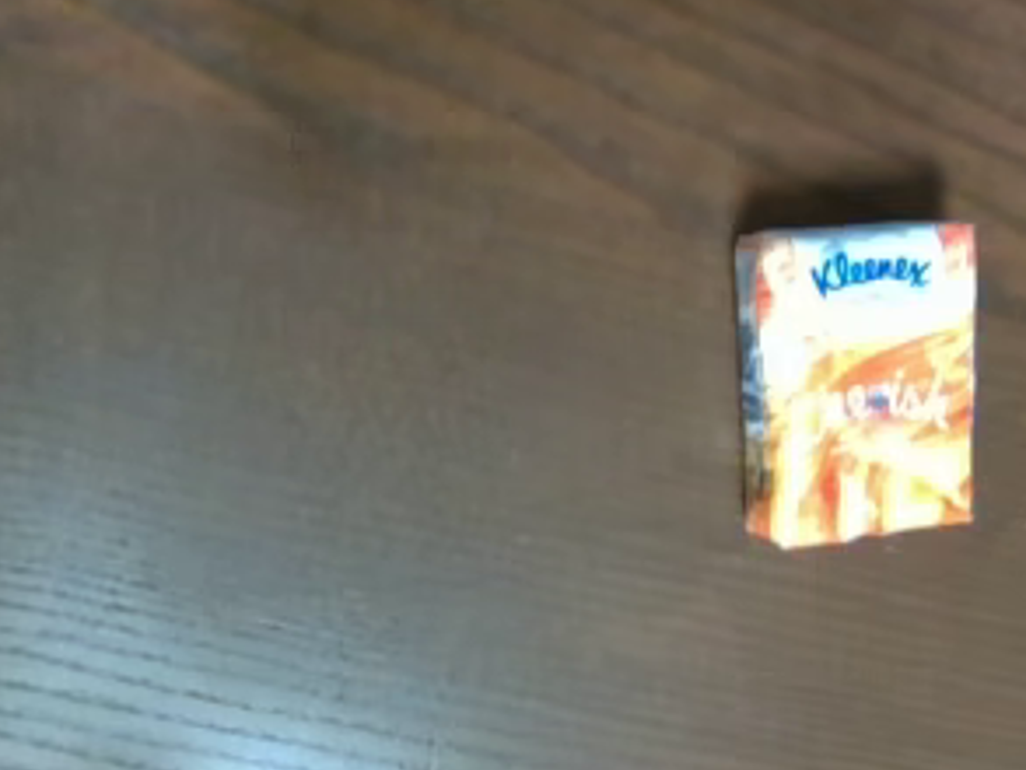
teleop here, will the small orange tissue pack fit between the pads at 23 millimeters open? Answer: no
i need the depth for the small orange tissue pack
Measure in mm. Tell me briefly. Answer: Around 261 millimeters.
